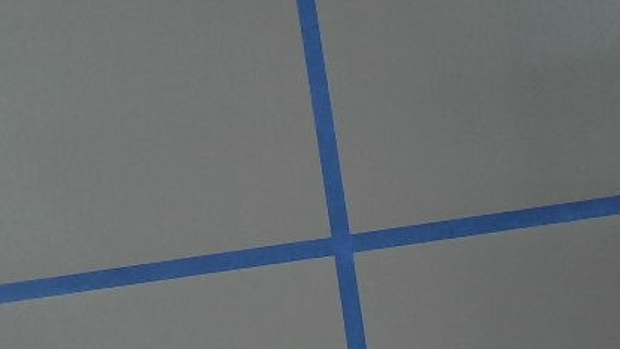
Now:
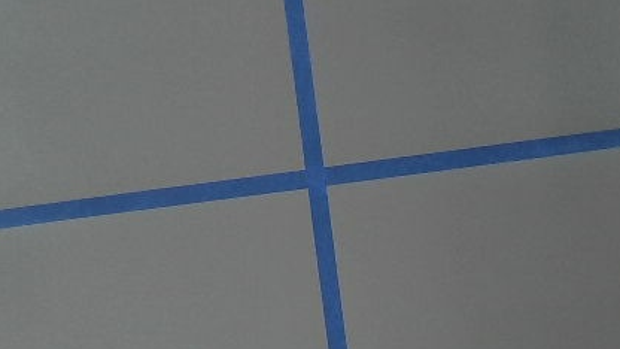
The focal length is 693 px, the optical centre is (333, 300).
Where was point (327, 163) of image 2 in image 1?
[353, 230]
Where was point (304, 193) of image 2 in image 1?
[330, 259]
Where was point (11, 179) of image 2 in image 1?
[36, 251]
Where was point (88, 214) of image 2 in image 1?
[113, 284]
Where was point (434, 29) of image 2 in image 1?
[456, 98]
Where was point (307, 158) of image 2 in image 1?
[333, 226]
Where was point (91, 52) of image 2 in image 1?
[118, 126]
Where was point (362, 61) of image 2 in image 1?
[386, 130]
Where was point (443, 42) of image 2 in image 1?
[465, 111]
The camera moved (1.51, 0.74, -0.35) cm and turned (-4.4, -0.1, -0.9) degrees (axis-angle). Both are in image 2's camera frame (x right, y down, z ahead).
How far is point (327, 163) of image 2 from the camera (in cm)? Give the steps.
Same point in image 1: (353, 230)
Lens distortion: small
With the camera's turn undone = (353, 230) rotated by (4.4, 0.1, 0.9) degrees = (356, 176)
Parallax in x = 356 - 327 = 29 px
Pixels from centre = 356 - 333 = 23 px
Depth = (focal length × move right - pixels from centre × move ahead) / parallax = (693 × 1.51 - 23 × (-0.35)) / 29 = (1046.43 - (-8.05)) / 29 = 1054.48 / 29 = 36.4 cm
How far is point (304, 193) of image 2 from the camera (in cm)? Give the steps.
Same point in image 1: (330, 259)
Lens distortion: small
With the camera's turn undone = (330, 259) rotated by (4.4, 0.1, 0.9) degrees = (332, 205)
Parallax in x = 332 - 304 = 28 px
Pixels from centre = 332 - 333 = -1 px
Depth = (focal length × move right - pixels from centre × move ahead) / parallax = (693 × 1.51 - (-1) × (-0.35)) / 28 = (1046.43 - 0.35) / 28 = 1046.08 / 28 = 37.4 cm
